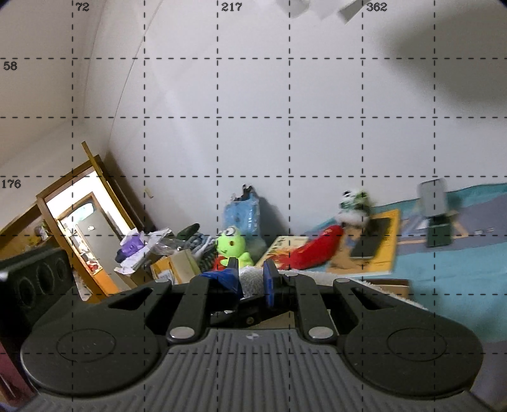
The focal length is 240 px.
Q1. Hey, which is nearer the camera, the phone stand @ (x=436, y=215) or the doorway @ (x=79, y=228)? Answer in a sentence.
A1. The nearer to the camera, of the phone stand @ (x=436, y=215) and the doorway @ (x=79, y=228), is the phone stand.

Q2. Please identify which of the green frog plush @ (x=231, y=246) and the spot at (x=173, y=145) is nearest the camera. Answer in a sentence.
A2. Of the green frog plush @ (x=231, y=246) and the spot at (x=173, y=145), nearest the camera position is the green frog plush @ (x=231, y=246).

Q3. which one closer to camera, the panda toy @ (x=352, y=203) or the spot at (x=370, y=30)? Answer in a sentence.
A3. In the comparison between the panda toy @ (x=352, y=203) and the spot at (x=370, y=30), the closer to the camera is the spot at (x=370, y=30).

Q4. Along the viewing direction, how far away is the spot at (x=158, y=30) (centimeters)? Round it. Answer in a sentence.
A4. Judging by eye, the spot at (x=158, y=30) is 71 cm from the camera.

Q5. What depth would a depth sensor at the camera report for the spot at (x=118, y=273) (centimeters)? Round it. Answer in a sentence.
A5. The spot at (x=118, y=273) is at a depth of 112 cm.

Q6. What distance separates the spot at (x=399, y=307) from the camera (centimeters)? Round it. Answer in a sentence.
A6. The estimated depth of the spot at (x=399, y=307) from the camera is 7 cm.

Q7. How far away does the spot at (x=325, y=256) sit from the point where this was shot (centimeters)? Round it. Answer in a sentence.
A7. The depth of the spot at (x=325, y=256) is 60 cm.

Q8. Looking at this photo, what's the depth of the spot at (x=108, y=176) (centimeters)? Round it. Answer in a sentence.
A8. From the lens, the spot at (x=108, y=176) is about 201 cm away.

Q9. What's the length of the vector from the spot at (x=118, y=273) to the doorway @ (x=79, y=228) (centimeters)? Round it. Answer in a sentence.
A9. The spot at (x=118, y=273) and the doorway @ (x=79, y=228) are 250 cm apart.

